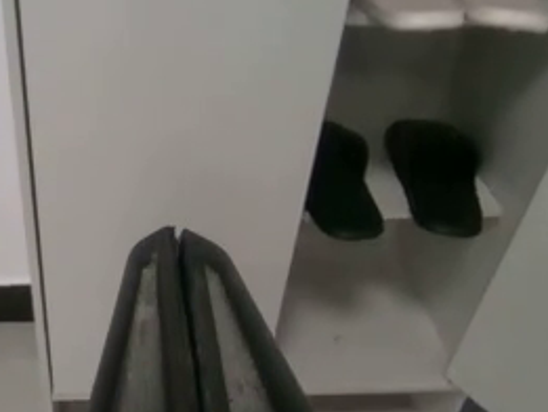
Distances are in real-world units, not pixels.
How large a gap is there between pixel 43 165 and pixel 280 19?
24.0 centimetres

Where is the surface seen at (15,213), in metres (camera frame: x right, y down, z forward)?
(-0.379, 0.007, 0.963)

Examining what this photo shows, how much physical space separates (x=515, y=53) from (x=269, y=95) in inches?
14.39

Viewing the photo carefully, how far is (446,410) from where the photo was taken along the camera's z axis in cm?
99.0

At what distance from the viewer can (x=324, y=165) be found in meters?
0.846

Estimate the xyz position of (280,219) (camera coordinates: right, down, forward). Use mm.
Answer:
(3, 15, 716)

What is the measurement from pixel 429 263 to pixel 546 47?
0.348 m

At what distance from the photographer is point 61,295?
70.2cm

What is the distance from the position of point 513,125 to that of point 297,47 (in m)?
0.354

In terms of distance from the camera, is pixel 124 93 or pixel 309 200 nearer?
pixel 124 93

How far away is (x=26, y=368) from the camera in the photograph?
1.012 meters

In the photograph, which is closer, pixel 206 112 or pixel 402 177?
pixel 206 112

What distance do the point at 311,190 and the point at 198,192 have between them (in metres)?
0.187

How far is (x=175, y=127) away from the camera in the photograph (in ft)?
2.041

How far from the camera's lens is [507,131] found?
87.5 cm

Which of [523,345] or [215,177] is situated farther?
[523,345]

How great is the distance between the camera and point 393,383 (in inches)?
37.23

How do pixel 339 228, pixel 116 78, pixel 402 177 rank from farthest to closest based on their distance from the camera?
pixel 402 177, pixel 339 228, pixel 116 78

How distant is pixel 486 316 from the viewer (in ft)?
2.881

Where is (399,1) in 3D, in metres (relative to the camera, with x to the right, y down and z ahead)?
(0.106, -0.182, 0.675)

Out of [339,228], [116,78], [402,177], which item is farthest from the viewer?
[402,177]

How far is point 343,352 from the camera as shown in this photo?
0.970 m

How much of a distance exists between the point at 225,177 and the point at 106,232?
0.425 feet
